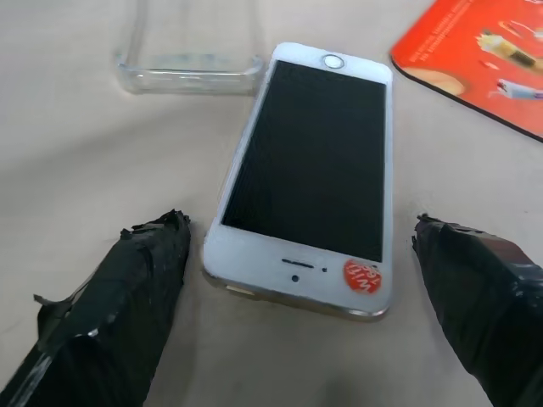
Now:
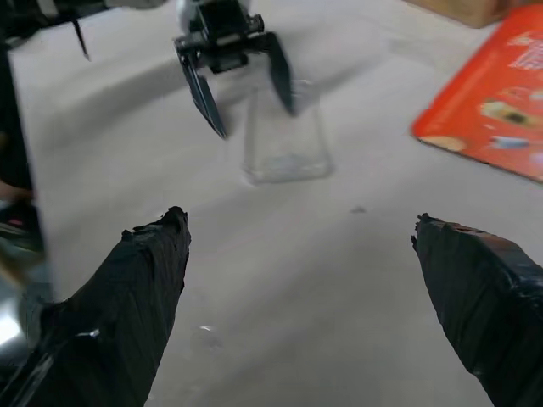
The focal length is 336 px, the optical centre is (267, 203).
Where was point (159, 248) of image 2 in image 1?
on the gripper
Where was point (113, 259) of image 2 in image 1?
on the gripper
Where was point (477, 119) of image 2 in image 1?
[476, 54]
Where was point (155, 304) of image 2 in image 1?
on the gripper
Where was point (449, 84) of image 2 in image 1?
[436, 2]
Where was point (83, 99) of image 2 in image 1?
out of view
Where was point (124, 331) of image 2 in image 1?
on the gripper
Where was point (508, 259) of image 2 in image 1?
on the gripper
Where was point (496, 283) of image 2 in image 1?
on the gripper
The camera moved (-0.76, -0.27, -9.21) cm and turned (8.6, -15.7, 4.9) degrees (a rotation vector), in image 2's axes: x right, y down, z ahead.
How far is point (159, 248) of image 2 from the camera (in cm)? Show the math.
Same point in image 1: it moves with the camera, so can't triangulate
Depth ~ 7.8 cm
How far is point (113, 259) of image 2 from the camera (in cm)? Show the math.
Same point in image 1: it moves with the camera, so can't triangulate
Depth ~ 6.9 cm
